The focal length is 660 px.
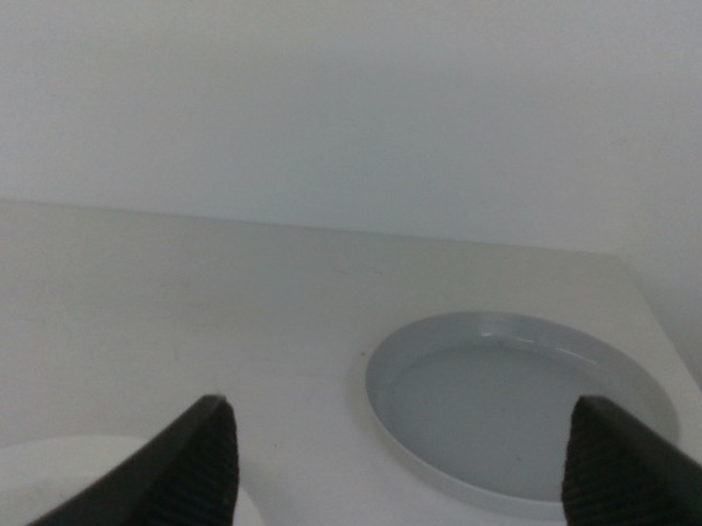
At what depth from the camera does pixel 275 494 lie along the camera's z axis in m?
0.346

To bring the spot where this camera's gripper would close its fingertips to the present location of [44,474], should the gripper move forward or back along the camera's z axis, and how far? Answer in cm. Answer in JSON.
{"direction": "forward", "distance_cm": 22.9}

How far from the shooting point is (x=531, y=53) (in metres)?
0.570

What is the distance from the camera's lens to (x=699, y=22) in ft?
1.799

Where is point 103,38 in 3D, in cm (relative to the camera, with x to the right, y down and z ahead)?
(-22.1, -20.0, 60.0)

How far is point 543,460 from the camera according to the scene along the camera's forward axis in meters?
0.378

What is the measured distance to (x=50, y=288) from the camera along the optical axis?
50.8 cm

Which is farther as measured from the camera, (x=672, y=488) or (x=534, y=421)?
(x=534, y=421)

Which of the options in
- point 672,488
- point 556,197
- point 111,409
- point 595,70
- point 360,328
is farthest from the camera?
point 556,197

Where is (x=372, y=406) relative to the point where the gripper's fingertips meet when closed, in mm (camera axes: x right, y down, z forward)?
(2, 55, 277)

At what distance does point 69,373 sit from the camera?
1.388ft

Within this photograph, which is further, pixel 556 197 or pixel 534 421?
pixel 556 197

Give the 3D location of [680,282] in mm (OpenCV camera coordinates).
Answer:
(329, 20, 653)

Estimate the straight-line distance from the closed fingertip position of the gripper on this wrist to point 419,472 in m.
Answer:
0.257

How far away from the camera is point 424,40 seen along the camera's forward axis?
57.2cm

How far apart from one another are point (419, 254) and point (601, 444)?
506 millimetres

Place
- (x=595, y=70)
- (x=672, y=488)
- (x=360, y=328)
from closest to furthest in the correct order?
(x=672, y=488) < (x=360, y=328) < (x=595, y=70)

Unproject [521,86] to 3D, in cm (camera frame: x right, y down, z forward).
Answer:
(15.1, -15.6, 58.3)

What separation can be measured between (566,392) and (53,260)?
0.409 meters

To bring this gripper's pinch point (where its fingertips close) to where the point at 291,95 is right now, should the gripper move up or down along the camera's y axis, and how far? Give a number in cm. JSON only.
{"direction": "up", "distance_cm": 18.3}

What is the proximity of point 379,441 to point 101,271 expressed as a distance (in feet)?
0.927

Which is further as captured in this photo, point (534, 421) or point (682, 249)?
point (682, 249)

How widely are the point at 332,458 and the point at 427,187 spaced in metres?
0.327

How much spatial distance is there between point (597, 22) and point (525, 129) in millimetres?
105

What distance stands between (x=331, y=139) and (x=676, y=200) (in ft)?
1.081

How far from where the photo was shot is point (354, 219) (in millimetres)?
651

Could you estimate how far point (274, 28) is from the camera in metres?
0.577
